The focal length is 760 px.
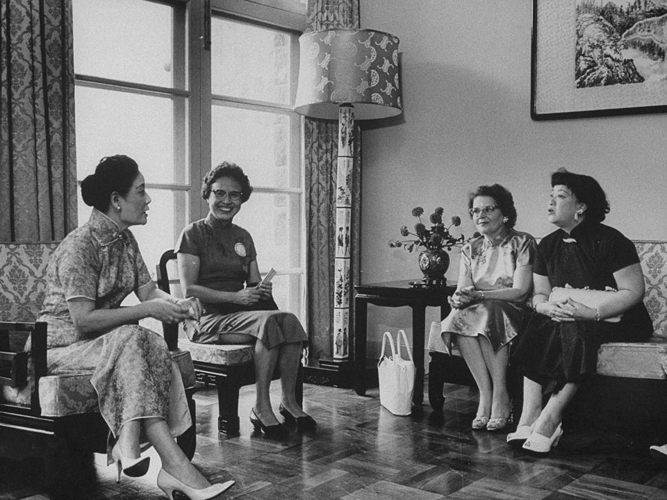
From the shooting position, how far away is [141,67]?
13.1 ft

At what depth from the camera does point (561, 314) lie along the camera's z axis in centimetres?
316

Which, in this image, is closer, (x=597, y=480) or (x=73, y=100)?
(x=597, y=480)

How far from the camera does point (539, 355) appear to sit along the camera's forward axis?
3118mm

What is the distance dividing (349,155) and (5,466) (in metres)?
2.41

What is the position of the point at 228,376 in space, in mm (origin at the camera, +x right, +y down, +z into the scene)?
(-449, 541, 3223)

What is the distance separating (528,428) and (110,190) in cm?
189

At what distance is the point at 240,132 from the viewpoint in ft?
14.9

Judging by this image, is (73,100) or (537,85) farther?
(537,85)

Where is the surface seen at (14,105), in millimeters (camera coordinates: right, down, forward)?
(-1389, -632, 3293)

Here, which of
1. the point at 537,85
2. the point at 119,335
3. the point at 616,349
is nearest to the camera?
the point at 119,335

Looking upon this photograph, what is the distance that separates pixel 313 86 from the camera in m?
4.13

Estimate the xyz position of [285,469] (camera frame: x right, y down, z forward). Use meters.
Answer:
(-0.18, 0.81, 2.78)

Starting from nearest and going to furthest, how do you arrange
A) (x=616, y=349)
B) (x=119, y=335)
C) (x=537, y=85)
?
(x=119, y=335)
(x=616, y=349)
(x=537, y=85)

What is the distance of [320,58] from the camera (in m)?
4.10

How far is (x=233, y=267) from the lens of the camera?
3501 millimetres

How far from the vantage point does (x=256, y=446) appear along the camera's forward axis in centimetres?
308

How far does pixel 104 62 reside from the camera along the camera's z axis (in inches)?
151

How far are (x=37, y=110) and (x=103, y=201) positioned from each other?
3.01ft

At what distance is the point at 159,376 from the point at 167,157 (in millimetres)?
1949

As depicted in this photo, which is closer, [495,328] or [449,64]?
[495,328]

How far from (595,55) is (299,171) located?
1.91 m

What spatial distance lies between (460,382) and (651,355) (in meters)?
0.92
